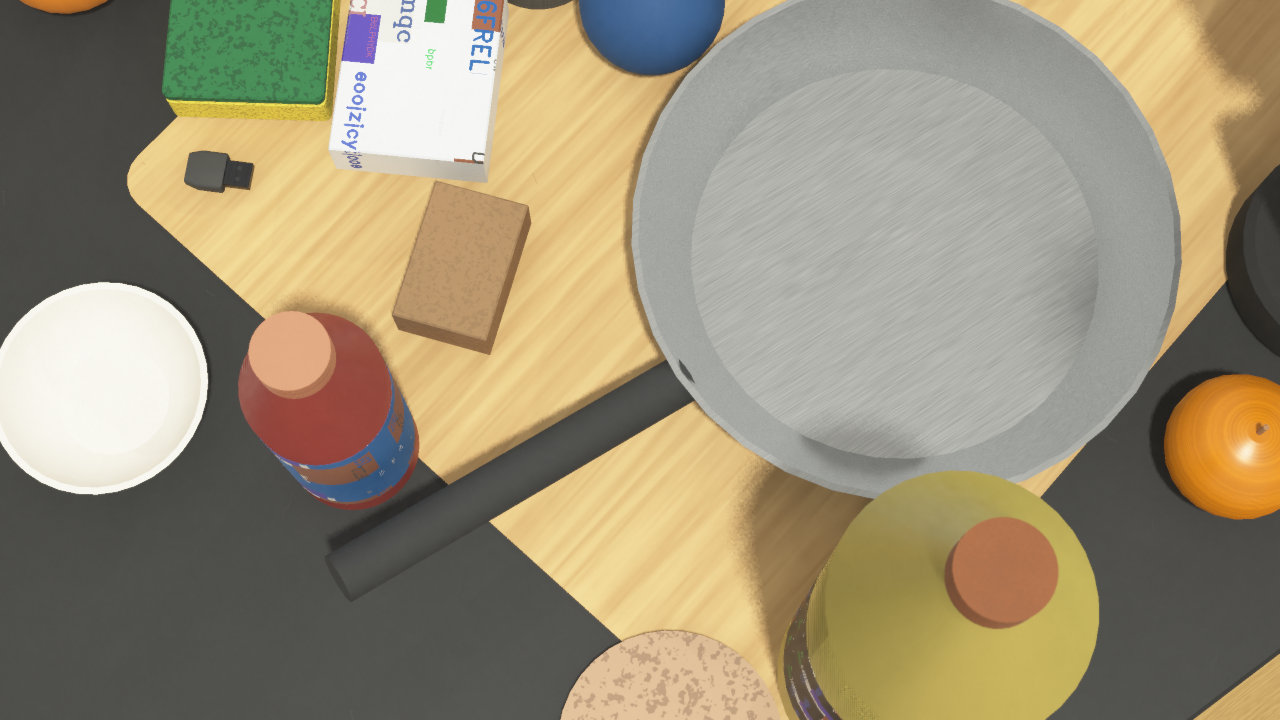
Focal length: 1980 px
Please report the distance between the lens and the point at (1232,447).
830 mm
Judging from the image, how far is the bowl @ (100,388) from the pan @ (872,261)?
353 mm
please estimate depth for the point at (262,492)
883 mm
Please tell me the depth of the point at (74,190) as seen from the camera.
918 mm
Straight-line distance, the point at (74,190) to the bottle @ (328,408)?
244 mm
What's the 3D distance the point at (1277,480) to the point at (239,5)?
505 mm
